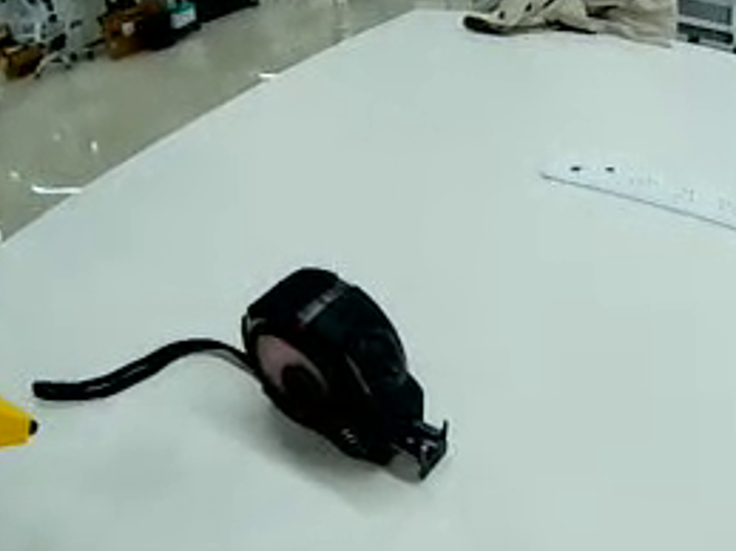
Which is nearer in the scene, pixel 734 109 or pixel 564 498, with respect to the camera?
pixel 564 498

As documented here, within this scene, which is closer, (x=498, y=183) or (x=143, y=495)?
(x=143, y=495)

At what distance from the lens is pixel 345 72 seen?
2.708 feet

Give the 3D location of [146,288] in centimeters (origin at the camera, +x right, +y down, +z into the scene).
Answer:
(-17.3, 0.9, 45.0)

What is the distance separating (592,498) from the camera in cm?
27.2

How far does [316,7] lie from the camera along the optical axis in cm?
463.1

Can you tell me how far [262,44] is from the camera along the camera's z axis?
12.699 feet

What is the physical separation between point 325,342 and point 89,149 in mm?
2957

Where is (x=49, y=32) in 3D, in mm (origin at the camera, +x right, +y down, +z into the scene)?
(-2646, -2165, 4355)

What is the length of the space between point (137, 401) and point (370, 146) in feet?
1.20

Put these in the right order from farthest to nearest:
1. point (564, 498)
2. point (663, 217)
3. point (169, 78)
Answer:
point (169, 78)
point (663, 217)
point (564, 498)

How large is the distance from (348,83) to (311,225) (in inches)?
14.21

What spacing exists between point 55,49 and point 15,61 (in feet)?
1.23

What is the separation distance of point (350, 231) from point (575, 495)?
278 millimetres

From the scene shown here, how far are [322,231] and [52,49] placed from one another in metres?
5.09

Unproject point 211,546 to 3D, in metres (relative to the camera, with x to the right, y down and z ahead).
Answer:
(-0.075, 0.134, 0.268)

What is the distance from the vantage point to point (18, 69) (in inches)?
166.49

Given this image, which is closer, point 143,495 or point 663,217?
point 143,495

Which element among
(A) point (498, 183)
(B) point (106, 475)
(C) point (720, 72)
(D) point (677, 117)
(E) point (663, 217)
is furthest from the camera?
(C) point (720, 72)

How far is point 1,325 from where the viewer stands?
1.419 ft

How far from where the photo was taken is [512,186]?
52.0cm

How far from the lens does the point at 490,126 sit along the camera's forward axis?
0.62m

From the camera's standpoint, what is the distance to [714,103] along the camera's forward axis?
66.3 cm
